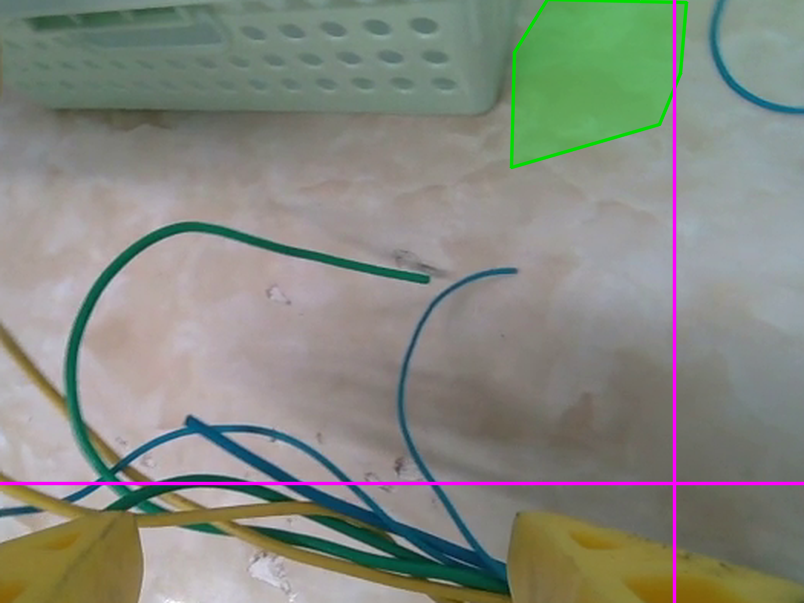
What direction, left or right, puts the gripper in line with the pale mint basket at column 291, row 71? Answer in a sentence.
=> To line up with the pale mint basket at column 291, row 71, the gripper must shift left.
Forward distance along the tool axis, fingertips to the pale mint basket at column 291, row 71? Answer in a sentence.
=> Depth-wise, along the approach, the pale mint basket at column 291, row 71 lies in front of the fingers by 166 millimetres.
